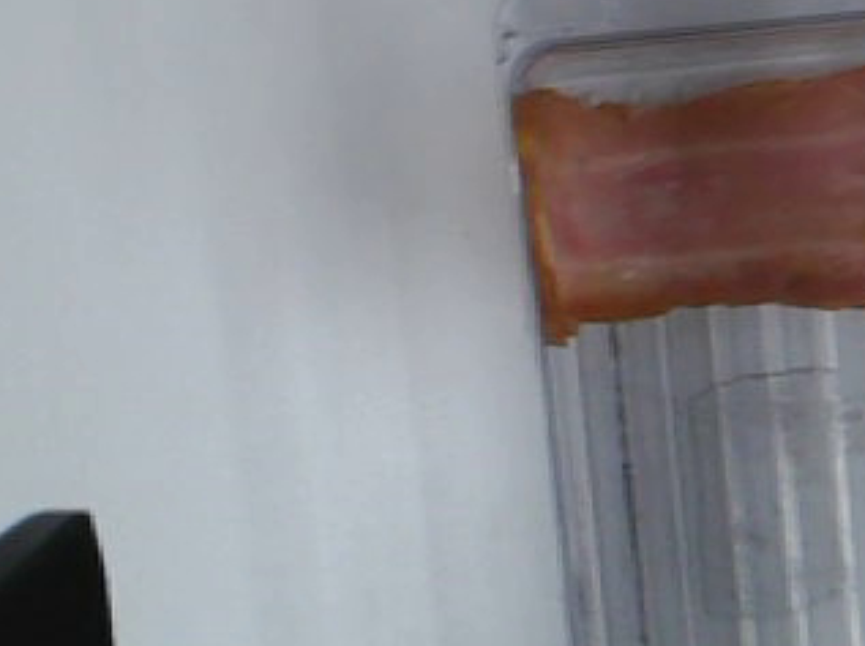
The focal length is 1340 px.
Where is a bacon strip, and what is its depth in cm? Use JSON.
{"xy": [784, 189], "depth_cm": 27.3}
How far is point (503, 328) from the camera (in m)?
0.278
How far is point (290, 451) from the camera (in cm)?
27.9
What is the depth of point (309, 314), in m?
0.276
